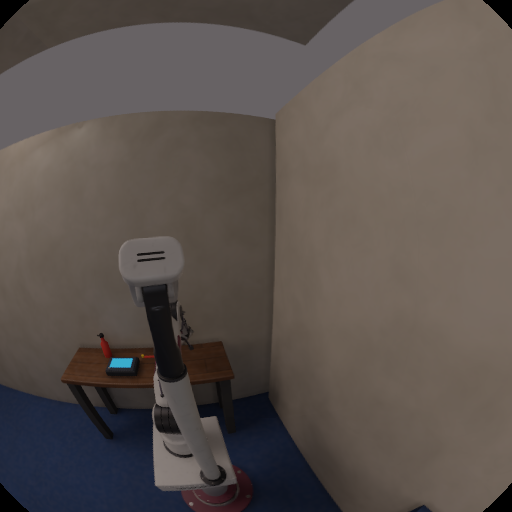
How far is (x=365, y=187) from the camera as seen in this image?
0.615 meters

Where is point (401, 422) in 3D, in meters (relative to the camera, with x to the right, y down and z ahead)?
(0.498, 0.570, 0.412)

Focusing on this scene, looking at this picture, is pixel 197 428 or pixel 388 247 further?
pixel 388 247

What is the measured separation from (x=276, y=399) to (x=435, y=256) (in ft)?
5.487

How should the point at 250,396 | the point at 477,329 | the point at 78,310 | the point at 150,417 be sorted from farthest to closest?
the point at 250,396 → the point at 150,417 → the point at 78,310 → the point at 477,329

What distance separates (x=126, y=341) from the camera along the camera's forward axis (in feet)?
4.010

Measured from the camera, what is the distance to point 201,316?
1382 mm

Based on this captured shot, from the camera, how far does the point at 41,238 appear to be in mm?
875

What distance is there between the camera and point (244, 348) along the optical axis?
155.1 cm

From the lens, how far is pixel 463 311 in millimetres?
306

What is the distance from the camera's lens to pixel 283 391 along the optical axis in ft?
4.400

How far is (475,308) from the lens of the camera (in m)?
0.274

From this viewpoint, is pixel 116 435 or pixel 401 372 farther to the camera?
pixel 116 435

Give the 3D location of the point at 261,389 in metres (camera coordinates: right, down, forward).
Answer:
(0.053, 1.298, 1.716)

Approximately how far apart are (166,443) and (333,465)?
38.16 inches

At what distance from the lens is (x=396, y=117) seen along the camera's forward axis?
42.6 centimetres

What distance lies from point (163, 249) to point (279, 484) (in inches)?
65.91

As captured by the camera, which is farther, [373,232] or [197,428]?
[373,232]

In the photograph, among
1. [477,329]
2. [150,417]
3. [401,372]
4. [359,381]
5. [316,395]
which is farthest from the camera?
[150,417]

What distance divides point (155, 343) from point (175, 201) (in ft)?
3.618

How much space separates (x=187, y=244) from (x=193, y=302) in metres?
0.400

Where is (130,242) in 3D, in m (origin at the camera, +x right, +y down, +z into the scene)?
(-0.151, -0.016, 0.216)

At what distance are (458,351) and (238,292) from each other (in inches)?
51.45
